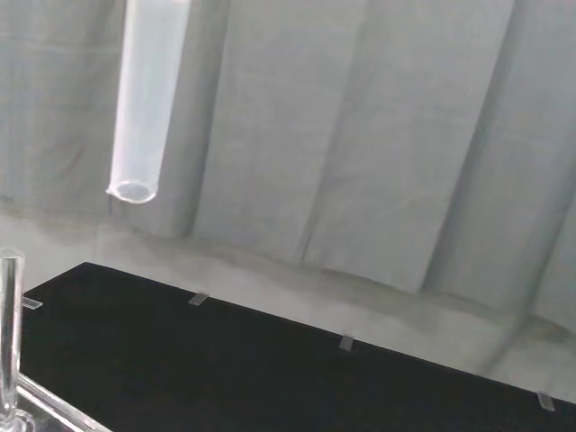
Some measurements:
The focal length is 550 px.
- Tell me if the spot at pixel (365, 136) is beyond 0.74 m from the camera.
- yes
- camera to the spot at pixel (309, 174) distance pls
Give it in metres. Round it.
- ~1.04 m
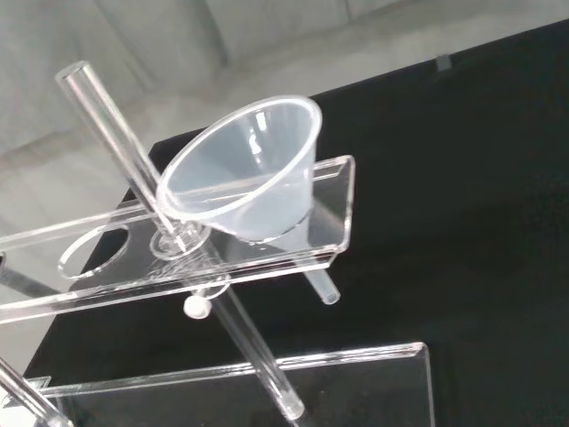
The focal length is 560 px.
- Tell me if the spot at pixel (388, 140) is beyond 0.3 m from the camera.
- yes
- camera to the spot at pixel (93, 46) distance pls
Give it in metres. Round it.
- ~1.04 m
